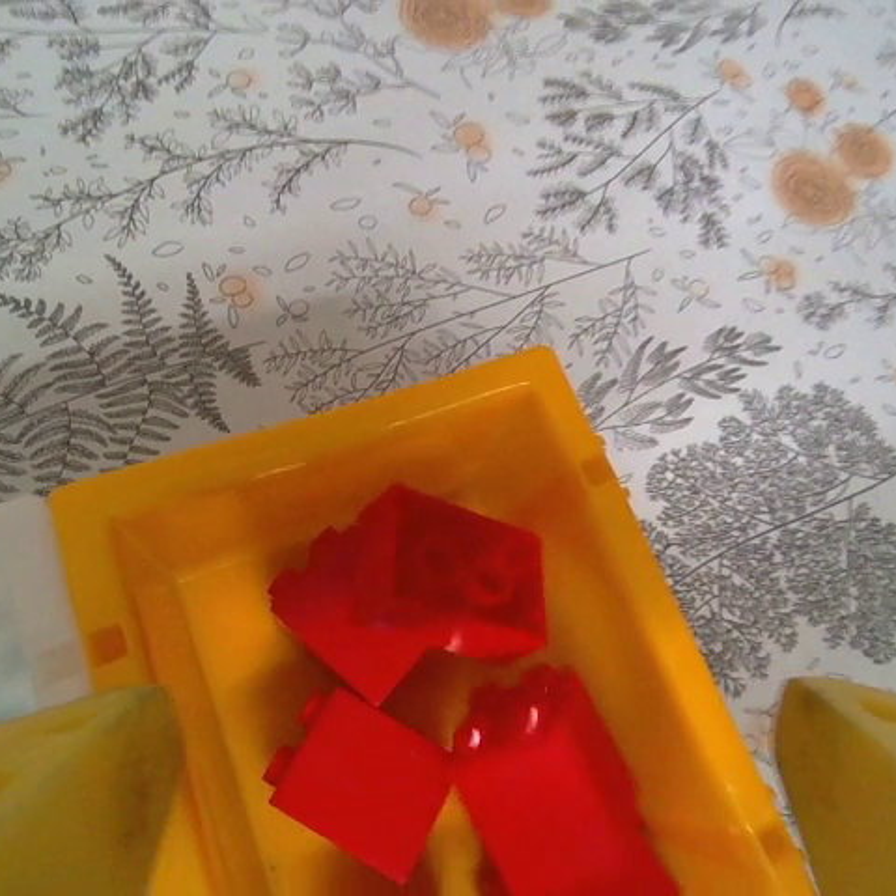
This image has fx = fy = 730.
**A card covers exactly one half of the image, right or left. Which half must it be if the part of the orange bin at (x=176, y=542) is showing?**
Right

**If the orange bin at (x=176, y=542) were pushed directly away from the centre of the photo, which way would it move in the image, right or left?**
Left

